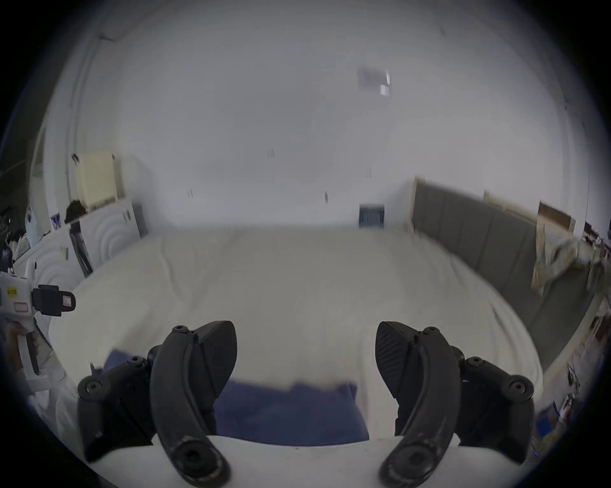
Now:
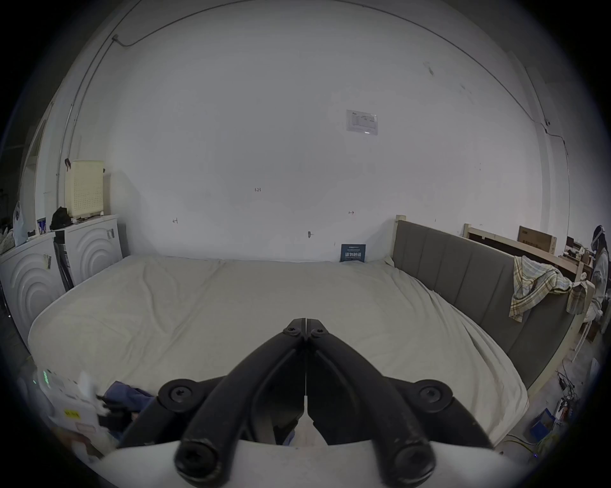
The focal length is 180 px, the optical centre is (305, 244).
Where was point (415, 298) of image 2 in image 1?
[435, 261]
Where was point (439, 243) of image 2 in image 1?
[460, 204]
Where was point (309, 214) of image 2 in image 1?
[325, 176]
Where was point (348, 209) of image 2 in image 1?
[365, 170]
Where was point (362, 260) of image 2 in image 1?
[381, 222]
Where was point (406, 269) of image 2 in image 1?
[426, 232]
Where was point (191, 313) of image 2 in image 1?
[208, 279]
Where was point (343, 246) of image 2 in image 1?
[361, 206]
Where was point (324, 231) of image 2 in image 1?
[341, 193]
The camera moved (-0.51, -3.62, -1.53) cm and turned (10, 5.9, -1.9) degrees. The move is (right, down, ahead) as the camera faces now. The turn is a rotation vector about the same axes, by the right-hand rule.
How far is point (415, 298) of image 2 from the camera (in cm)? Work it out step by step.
Same point in image 1: (435, 261)
Lens distortion: too large to triangulate
Estimated depth: about 66.8 cm
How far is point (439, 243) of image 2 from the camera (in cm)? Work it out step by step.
Same point in image 1: (460, 204)
Lens distortion: too large to triangulate
Estimated depth: about 68.3 cm
